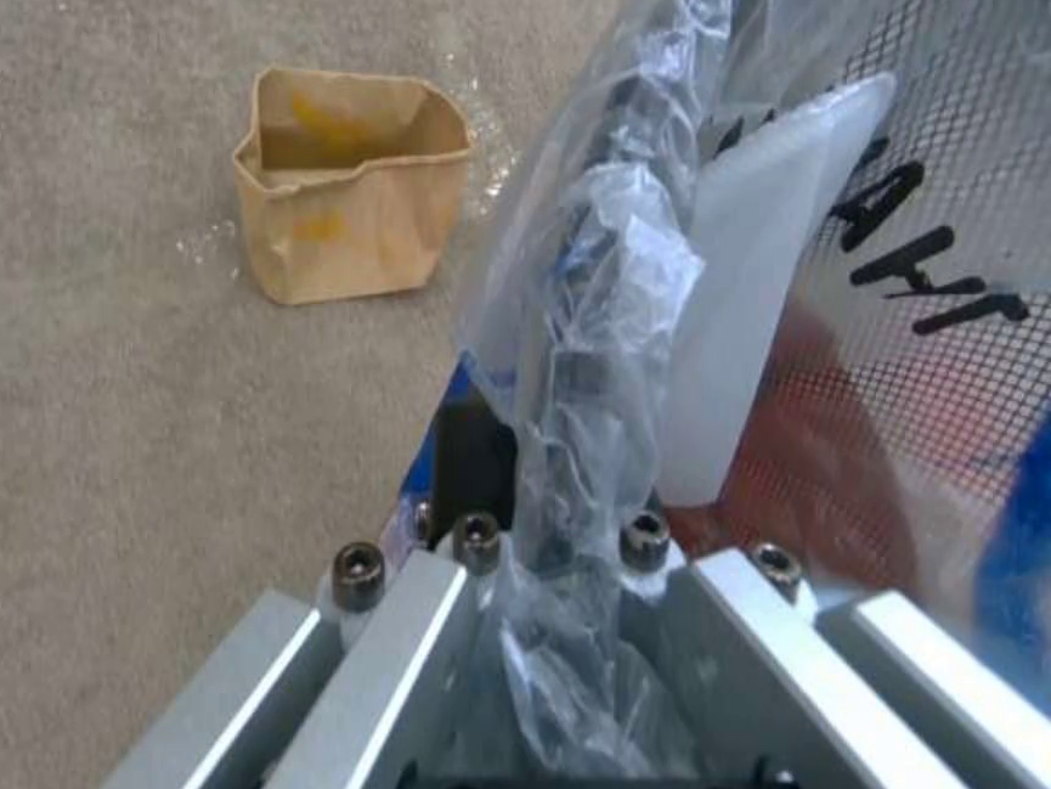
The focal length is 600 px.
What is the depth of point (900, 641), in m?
0.07
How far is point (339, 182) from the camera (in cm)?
42.1
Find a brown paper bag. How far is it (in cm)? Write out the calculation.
Position in the image: (348, 197)
Opposite edges: (234, 182), (462, 198)
Size in the image = sqrt((462 - 234)**2 + (198 - 182)**2) = 229 px
Real size ~ 16.6 cm
Distance = focal length * real size / size in the image = 600 * 16.6 / 229 = 43.5 cm
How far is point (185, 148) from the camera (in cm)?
44.5
